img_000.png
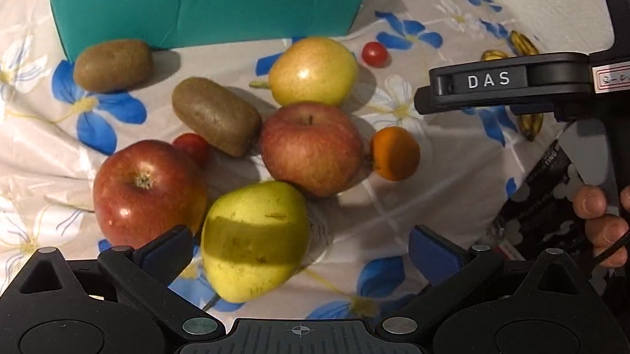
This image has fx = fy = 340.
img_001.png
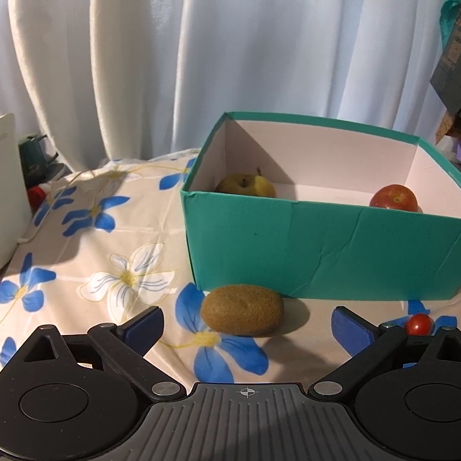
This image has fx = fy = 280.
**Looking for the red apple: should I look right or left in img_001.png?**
right

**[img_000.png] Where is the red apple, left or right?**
left

